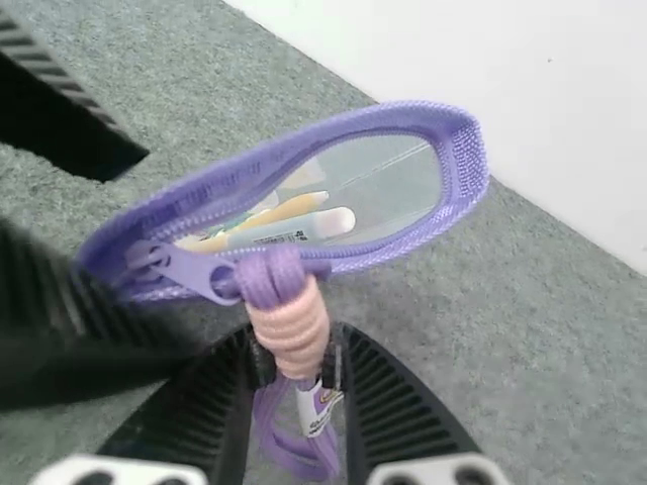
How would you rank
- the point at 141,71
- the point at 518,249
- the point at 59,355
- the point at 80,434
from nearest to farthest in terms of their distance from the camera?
the point at 59,355, the point at 80,434, the point at 141,71, the point at 518,249

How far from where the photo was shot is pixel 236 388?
0.318ft

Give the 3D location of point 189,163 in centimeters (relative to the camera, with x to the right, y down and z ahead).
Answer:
(-11.2, -6.3, 35.5)

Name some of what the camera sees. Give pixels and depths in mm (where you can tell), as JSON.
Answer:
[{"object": "pink-and-purple zipper pull cord", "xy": [288, 314]}, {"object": "slider", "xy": [173, 267], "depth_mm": 94}]

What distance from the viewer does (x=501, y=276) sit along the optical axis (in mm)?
431

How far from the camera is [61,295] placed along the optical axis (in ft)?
0.23

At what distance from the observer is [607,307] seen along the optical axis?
0.47 m

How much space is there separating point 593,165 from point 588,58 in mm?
113

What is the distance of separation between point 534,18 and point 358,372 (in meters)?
0.42

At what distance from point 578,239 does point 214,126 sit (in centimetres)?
40.9

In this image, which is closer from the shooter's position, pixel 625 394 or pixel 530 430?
pixel 530 430

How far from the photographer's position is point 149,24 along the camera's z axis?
1.382 feet

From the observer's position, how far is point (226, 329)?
0.29m

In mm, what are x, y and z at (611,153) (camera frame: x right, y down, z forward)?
(279, -91, 460)

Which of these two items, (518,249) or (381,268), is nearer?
(381,268)

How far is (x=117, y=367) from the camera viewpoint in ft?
0.26

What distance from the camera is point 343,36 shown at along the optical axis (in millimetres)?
474

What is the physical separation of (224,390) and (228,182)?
1.75 inches
